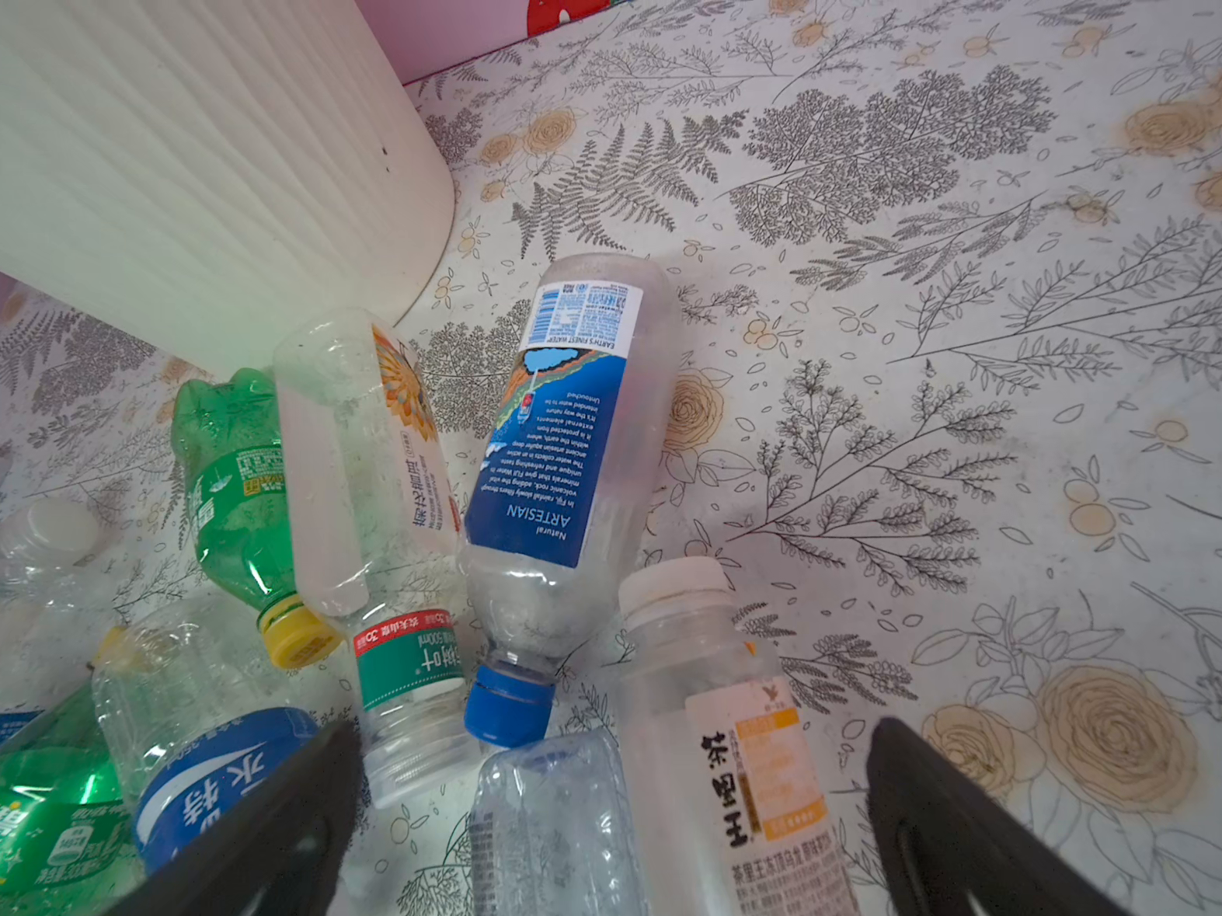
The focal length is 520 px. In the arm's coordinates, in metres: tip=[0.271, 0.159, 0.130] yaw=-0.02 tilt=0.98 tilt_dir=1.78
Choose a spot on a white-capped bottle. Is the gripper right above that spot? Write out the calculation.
White-capped bottle: at (732, 726)
Spot straight below the gripper: (681, 748)
Gap right in the image: about 0.014 m
Gap up in the image: about 0.005 m
Image right, in the arm's axes = (cos(yaw), sin(yaw)) = (cos(-0.02), sin(-0.02)) = (1.000, -0.020)
Image up, in the arm's axes = (-sin(yaw), cos(yaw)) = (0.020, 1.000)
Move = gap right * image right + gap up * image up = 0.014 * (1.000, -0.020) + 0.005 * (0.020, 1.000) = (0.014, 0.005) m
New position = tip + move = (0.271, 0.159) + (0.014, 0.005) = (0.285, 0.164) m
Distance to move = sqrt(0.014^2 + 0.005^2) = 0.015 m
Lined up (within 0.02 m)? 0.015 < 0.02, so yes
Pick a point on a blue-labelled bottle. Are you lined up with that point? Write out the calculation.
Blue-labelled bottle: at (563, 452)
Spot straight below the gripper: (681, 748)
Gap right in the image: about -0.035 m
Gap up in the image: about 0.088 m
Image right, in the arm's axes = (cos(yaw), sin(yaw)) = (cos(-0.02), sin(-0.02)) = (1.000, -0.020)
Image up, in the arm's axes = (-sin(yaw), cos(yaw)) = (0.020, 1.000)
Move = gap right * image right + gap up * image up = -0.035 * (1.000, -0.020) + 0.088 * (0.020, 1.000) = (-0.033, 0.089) m
New position = tip + move = (0.271, 0.159) + (-0.033, 0.089) = (0.238, 0.248) m
Distance to move = sqrt((-0.033)^2 + 0.089^2) = 0.095 m
Lined up (within 0.02 m)? 0.095 >= 0.02, so no
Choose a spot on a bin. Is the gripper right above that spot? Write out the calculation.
Bin: at (161, 161)
Spot straight below the gripper: (681, 748)
Gap right in the image: about -0.190 m
Gap up in the image: about 0.206 m
Image right, in the arm's axes = (cos(yaw), sin(yaw)) = (cos(-0.02), sin(-0.02)) = (1.000, -0.020)
Image up, in the arm's axes = (-sin(yaw), cos(yaw)) = (0.020, 1.000)
Move = gap right * image right + gap up * image up = -0.190 * (1.000, -0.020) + 0.206 * (0.020, 1.000) = (-0.186, 0.210) m
New position = tip + move = (0.271, 0.159) + (-0.186, 0.210) = (0.085, 0.369) m
Distance to move = sqrt((-0.186)^2 + 0.210^2) = 0.281 m
Lined up (within 0.02 m)? 0.281 >= 0.02, so no
